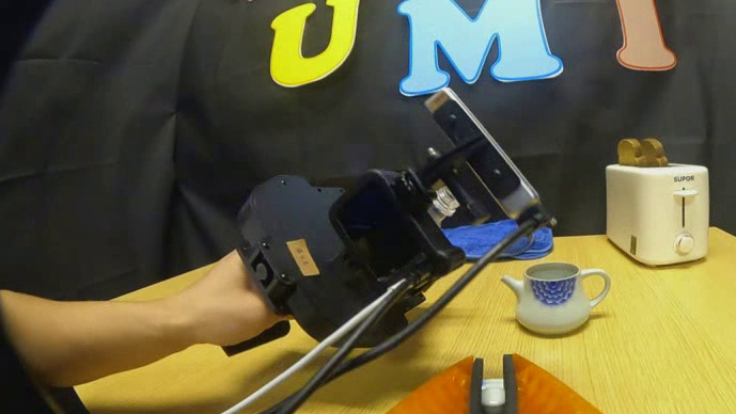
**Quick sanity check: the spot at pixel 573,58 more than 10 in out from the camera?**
Yep.

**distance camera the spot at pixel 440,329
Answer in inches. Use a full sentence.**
The z-distance from the camera to the spot at pixel 440,329 is 14.0 in.

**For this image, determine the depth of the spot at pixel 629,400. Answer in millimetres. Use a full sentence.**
Measured from the camera, the spot at pixel 629,400 is 155 mm away.

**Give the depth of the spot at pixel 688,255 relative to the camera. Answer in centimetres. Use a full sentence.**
From the lens, the spot at pixel 688,255 is about 32.5 cm away.

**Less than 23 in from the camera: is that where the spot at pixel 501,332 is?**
Yep.

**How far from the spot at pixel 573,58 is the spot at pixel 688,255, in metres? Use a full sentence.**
Measured in 3D, the distance from the spot at pixel 688,255 to the spot at pixel 573,58 is 0.504 m.

